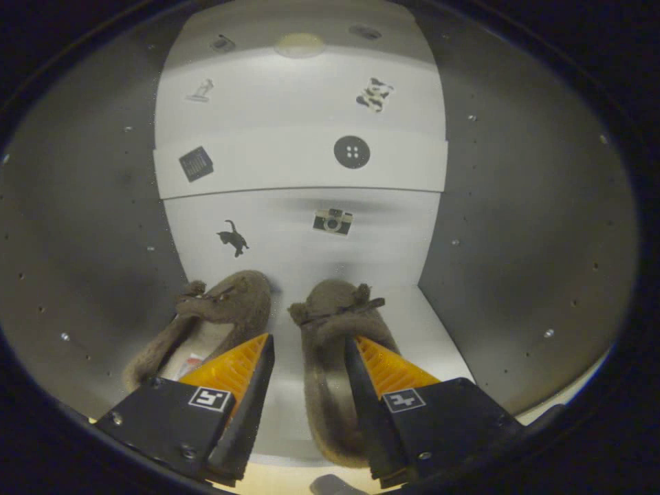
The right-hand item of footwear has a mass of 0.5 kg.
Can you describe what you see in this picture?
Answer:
Two gripper fingers with orange parts reach toward a pair of fuzzy brown shoes with bows, in front of a pale surface decorated with pictures such as a cat, a camera and a button.
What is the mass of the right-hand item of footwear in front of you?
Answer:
0.5 kg
camera to the black cat at column 232, row 238 distance pls
Answer in a sentence.
Answer:
Its depth is about 23.6 cm.
What's the distance to the dark square at column 196, row 164 from the camera position? Answer in a sentence.
Answer:
I'd estimate 18.9 cm.
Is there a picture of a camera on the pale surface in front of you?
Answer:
Yes, there is
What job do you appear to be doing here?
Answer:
Handling a pair of slippers
From the camera, how far is the white shoe cabinet at column 292, row 165? Answer in a sentence.
Answer:
I'd estimate 20.6 cm.
Depth-wise, which is further back, the black four-hole button at column 353, row 152 or the surface at column 286, row 390? Answer in a sentence.
Answer:
That's the black four-hole button at column 353, row 152.
